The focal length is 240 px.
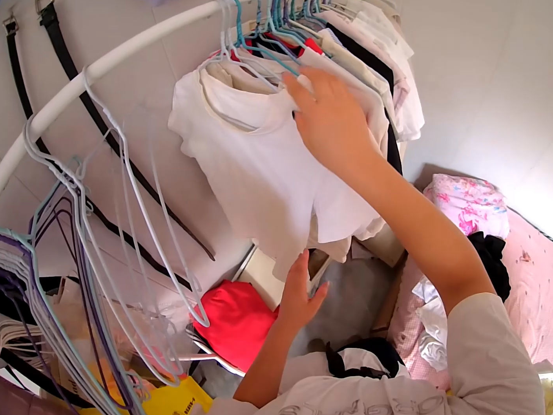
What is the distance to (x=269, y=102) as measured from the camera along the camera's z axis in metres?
0.319

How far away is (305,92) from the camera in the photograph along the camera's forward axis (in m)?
0.237

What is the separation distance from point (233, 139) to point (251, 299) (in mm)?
746

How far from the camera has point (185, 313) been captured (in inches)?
35.71

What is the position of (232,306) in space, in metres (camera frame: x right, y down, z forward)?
(-0.182, 0.399, 0.907)

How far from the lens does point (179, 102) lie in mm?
458

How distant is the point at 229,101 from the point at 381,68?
0.310 m

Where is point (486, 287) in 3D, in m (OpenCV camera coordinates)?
(0.257, 0.101, 0.200)

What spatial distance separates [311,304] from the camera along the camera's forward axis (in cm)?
38.5

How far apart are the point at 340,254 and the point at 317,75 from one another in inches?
17.79

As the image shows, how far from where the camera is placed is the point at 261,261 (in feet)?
3.794

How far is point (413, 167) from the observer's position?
1110 millimetres

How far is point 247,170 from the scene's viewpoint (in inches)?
18.13

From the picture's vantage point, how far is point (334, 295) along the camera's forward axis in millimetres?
1267

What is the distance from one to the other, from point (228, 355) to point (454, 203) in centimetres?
109.8

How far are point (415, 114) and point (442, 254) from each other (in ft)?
1.441

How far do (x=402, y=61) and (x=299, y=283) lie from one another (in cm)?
53.7

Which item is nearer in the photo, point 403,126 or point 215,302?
point 403,126

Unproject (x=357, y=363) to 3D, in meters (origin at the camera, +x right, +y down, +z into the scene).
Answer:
(0.151, 0.307, 0.380)
